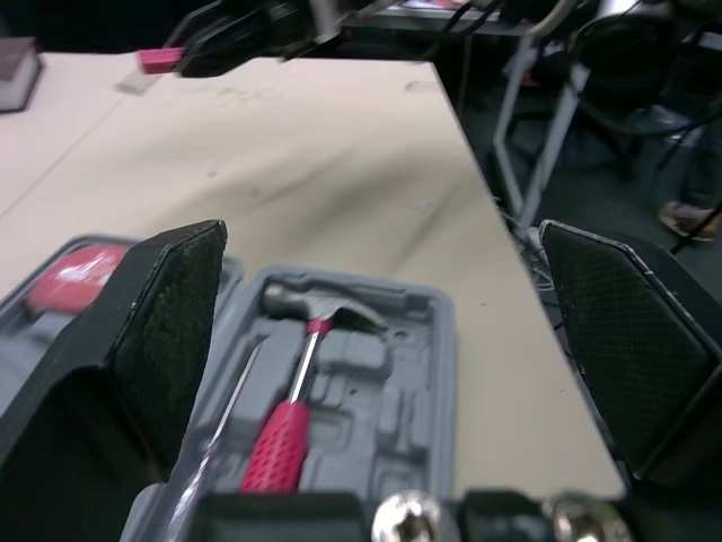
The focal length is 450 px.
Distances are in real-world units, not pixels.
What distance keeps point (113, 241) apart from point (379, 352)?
0.201 metres

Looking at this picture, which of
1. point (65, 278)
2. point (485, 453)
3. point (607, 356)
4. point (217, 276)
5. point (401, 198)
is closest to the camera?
point (607, 356)

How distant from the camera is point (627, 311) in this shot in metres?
0.068

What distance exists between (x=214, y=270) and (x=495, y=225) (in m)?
0.311

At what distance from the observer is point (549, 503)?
0.055 meters

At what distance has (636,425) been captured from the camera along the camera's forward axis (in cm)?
6.7

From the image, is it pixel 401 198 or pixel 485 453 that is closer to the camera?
pixel 485 453

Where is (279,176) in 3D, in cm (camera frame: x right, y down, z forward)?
(-8.0, -9.1, 42.4)

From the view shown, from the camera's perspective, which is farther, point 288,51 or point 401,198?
point 401,198

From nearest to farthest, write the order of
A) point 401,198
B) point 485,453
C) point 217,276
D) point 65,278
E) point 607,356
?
point 607,356
point 217,276
point 485,453
point 65,278
point 401,198

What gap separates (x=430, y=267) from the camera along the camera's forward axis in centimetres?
32.2

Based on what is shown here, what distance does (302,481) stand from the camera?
0.185m

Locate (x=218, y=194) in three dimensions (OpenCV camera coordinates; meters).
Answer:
(-0.130, -0.069, 0.395)

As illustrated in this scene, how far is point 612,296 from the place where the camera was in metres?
0.072

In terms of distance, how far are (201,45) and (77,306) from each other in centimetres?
17.1

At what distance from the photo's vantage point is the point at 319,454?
195 mm

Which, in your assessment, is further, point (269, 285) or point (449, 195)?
point (449, 195)

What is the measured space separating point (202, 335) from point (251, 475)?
11.8 cm

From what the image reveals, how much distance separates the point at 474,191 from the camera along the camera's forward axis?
413mm

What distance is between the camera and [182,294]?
0.073 m

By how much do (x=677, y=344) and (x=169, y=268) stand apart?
0.244 ft

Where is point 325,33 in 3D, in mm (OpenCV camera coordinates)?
(-24, -157, 288)

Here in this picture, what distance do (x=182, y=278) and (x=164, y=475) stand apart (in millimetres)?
31
